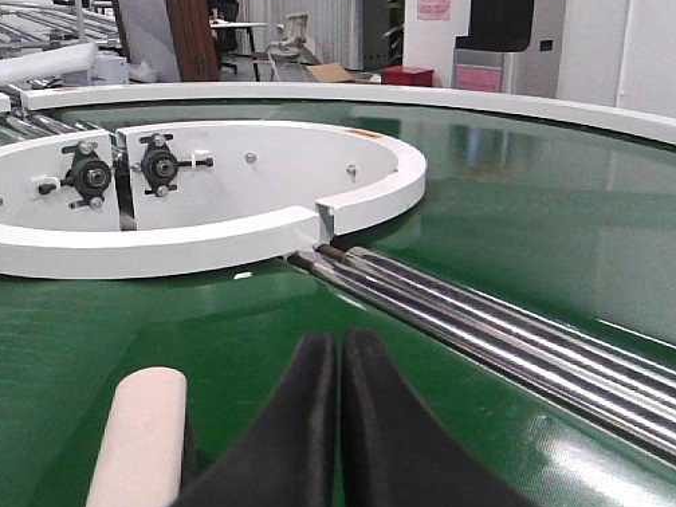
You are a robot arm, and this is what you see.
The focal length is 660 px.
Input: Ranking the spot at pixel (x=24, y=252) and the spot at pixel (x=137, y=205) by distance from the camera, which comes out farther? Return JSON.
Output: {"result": "spot at pixel (x=137, y=205)"}
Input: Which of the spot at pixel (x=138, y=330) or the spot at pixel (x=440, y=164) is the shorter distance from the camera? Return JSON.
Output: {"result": "spot at pixel (x=138, y=330)"}
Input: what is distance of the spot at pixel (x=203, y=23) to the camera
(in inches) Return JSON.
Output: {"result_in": 79.7}
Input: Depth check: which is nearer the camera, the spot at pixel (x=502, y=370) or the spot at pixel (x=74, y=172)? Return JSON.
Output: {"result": "spot at pixel (x=502, y=370)"}
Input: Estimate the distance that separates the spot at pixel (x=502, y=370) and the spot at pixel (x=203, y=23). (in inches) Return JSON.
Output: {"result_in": 71.6}
